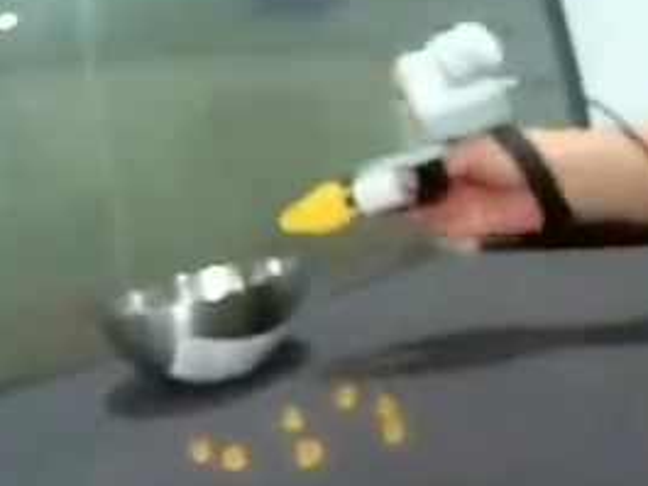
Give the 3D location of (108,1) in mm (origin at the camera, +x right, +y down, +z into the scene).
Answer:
(-348, -396, 722)

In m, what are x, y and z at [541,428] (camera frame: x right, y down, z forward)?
(0.121, 0.102, 0.257)

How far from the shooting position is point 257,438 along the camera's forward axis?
0.327 metres

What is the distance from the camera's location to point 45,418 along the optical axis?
0.441 metres

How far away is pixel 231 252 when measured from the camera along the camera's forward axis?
84.7 centimetres

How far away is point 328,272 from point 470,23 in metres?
0.770

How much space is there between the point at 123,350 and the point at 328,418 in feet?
0.652

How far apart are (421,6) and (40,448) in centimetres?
115.1

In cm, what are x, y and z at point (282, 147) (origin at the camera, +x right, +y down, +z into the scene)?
(-7.4, -16.9, 90.6)

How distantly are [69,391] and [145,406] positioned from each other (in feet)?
0.523

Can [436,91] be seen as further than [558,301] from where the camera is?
No

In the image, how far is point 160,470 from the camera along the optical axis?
0.301 meters

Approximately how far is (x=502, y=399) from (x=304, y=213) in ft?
0.638

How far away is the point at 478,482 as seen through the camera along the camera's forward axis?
0.223 m

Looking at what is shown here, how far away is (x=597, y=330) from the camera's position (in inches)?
14.92

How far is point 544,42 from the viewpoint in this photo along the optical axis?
1401 millimetres

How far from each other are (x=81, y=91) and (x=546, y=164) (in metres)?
0.663

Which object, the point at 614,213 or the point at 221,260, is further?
the point at 221,260

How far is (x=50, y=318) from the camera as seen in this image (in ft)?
2.214

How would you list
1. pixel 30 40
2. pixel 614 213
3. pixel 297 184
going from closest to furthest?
pixel 614 213 < pixel 30 40 < pixel 297 184

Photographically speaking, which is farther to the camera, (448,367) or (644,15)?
(644,15)

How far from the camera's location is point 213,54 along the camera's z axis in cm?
83.1

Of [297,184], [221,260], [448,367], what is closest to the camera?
[448,367]
